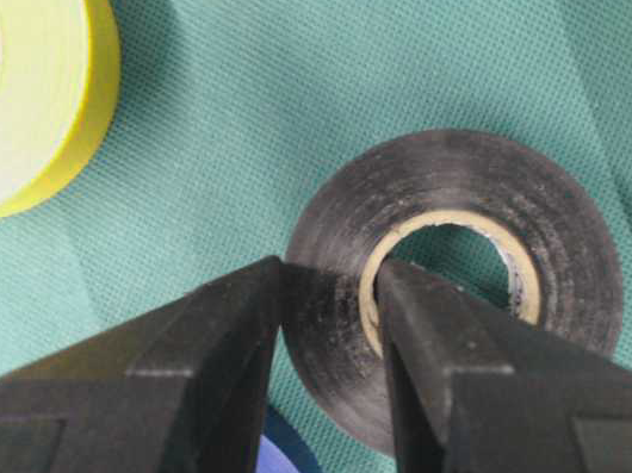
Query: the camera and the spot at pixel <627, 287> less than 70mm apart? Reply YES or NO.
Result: NO.
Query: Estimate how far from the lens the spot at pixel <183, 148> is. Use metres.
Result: I'd estimate 0.17m.
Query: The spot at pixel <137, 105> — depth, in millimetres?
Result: About 174mm from the camera.
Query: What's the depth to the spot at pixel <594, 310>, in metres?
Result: That's 0.14m.
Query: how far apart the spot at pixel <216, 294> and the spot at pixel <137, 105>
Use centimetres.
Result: 7cm
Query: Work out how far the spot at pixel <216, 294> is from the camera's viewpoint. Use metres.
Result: Approximately 0.12m.
